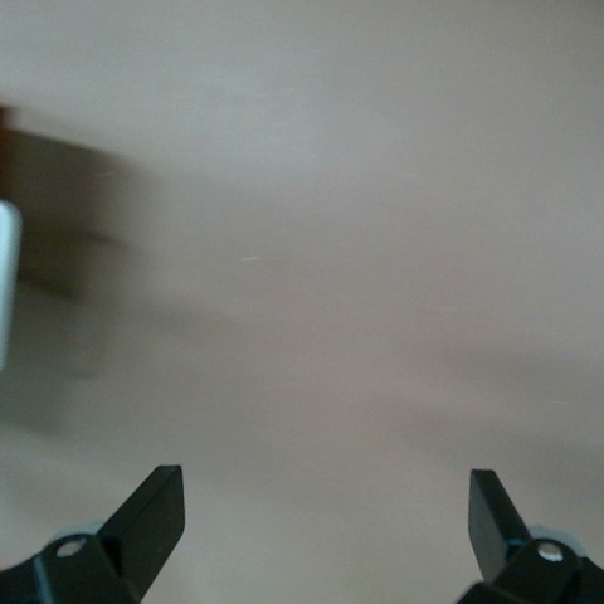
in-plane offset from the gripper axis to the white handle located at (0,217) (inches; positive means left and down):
(11.6, -4.1)
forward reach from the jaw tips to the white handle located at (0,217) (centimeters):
26.2
